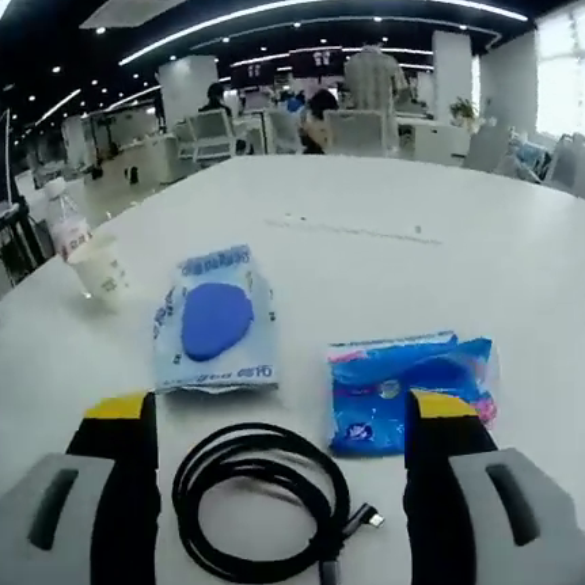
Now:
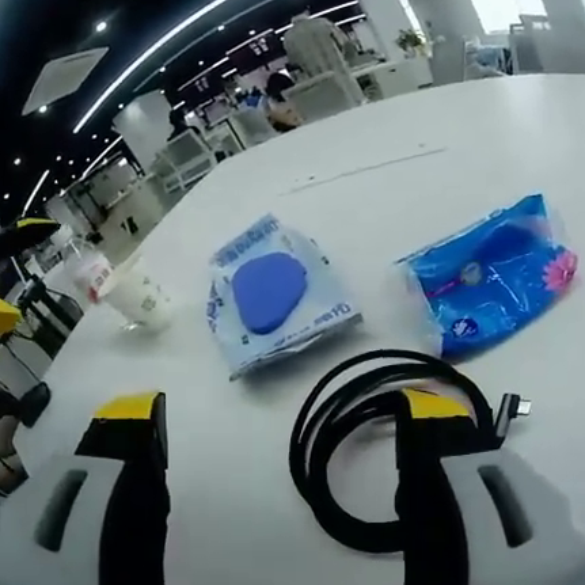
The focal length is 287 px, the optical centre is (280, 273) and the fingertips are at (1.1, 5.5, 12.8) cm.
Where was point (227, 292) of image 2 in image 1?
[179, 304]
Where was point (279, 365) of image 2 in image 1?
[197, 395]
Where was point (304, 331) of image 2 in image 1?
[225, 377]
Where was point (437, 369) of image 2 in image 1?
[321, 458]
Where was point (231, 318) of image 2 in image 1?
[173, 332]
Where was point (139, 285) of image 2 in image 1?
[106, 265]
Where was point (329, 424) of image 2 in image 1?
[216, 464]
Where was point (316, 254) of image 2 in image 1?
[267, 307]
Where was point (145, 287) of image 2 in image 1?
[111, 268]
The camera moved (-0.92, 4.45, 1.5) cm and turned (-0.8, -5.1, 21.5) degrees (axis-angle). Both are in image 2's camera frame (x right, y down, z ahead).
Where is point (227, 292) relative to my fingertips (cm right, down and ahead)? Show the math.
Same point in image 1: (179, 304)
Lens distortion: too large to triangulate
Estimated depth ≈ 30.8 cm
Right of the camera = (x - centre x) × depth / focal length = (227 - 280) × 30.8 / 287 = -5.7 cm
Down from the camera = (y - centre y) × depth / focal length = (292 - 273) × 30.8 / 287 = 2.0 cm
Offset = (right, down, depth) - fingertips = (-5.7, 2.0, 30.8) - (1.1, 5.5, 12.8) = (-6.8, -3.5, 18.0) cm
Would the fingertips close on that exact spot? no
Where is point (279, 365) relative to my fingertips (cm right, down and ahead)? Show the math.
Same point in image 1: (197, 395)
Lens distortion: too large to triangulate
Estimated depth ≈ 21.2 cm
Right of the camera ≈ -0.1 cm
Down from the camera ≈ 7.0 cm
Offset = (right, down, depth) - fingertips = (-0.1, 7.0, 21.2) - (1.1, 5.5, 12.8) = (-1.2, 1.5, 8.4) cm
Would the fingertips close on that exact spot? no
